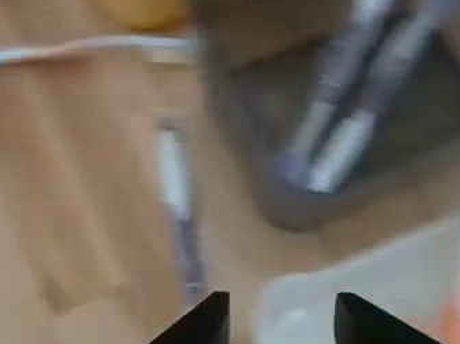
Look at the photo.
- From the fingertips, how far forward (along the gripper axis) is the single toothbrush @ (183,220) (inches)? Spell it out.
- Six inches
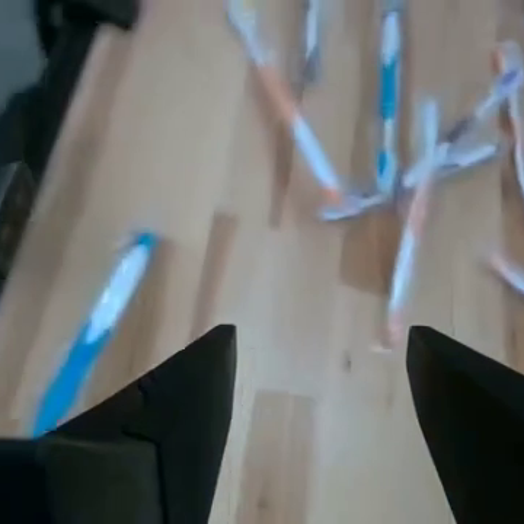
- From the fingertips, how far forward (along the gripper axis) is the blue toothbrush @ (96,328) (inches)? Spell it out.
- Five inches
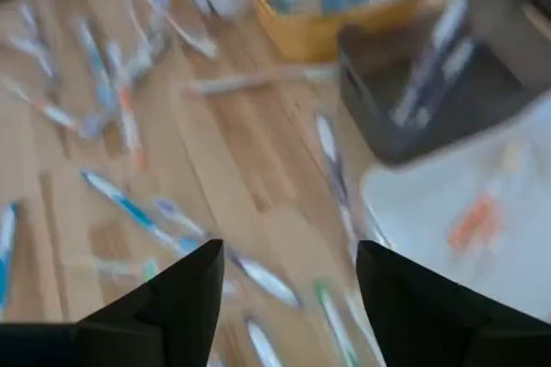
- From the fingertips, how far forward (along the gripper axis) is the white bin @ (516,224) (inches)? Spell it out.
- Seven inches
